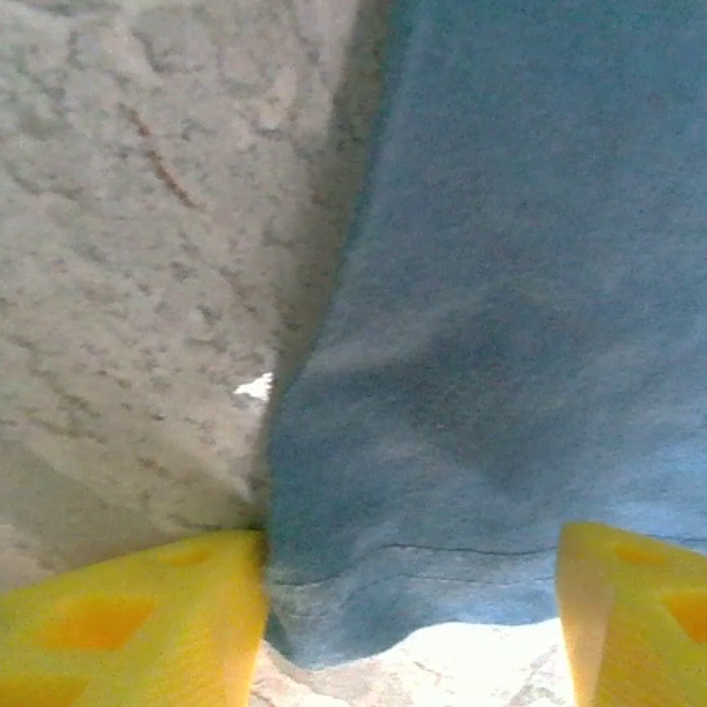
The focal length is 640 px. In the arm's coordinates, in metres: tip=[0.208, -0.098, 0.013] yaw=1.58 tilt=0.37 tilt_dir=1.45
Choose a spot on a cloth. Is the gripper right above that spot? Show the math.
Cloth: at (621, 307)
Going straight down, the gripper lands at: (399, 539)
Error right in the image ≈ 0.031 m
Error up in the image ≈ 0.035 m
Image right, in the arm's axes = (cos(yaw), sin(yaw)) = (cos(1.58), sin(1.58)) = (-0.009, 1.000)
Image up, in the arm's axes = (-sin(yaw), cos(yaw)) = (-1.000, -0.009)
Move = error right × image right + error up × image up = 0.031 × (-0.009, 1.000) + 0.035 × (-1.000, -0.009) = (-0.035, 0.031) m
Target = tip + move = (0.208, -0.098) + (-0.035, 0.031) = (0.173, -0.067) m
Length of the move = √((-0.035)² + 0.031²) = 0.047 m
Lined up (within 0.02 m)? 0.047 ≥ 0.02, so no
